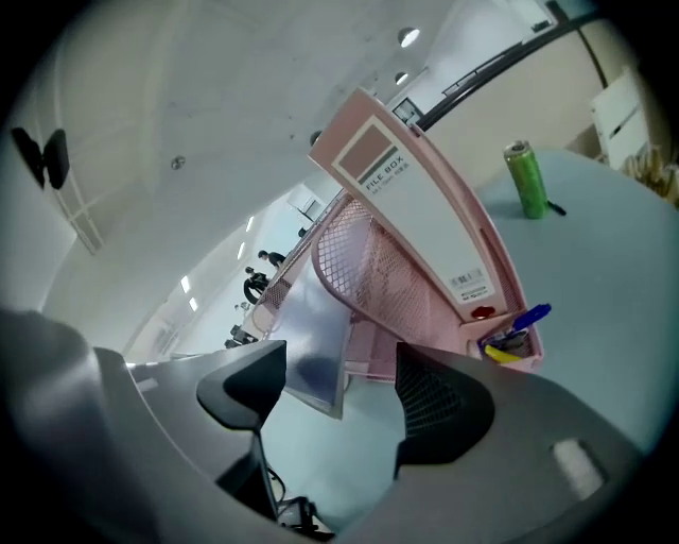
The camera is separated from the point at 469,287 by 5 inches.
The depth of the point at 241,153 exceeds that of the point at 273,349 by 100 inches.
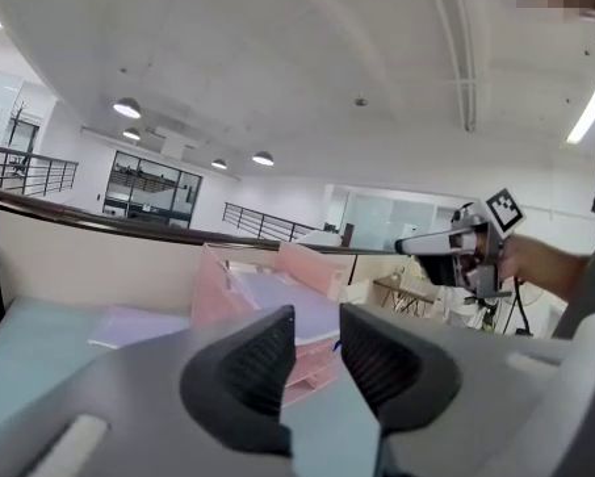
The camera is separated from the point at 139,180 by 203 inches.
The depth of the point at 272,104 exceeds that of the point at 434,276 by 136 inches.
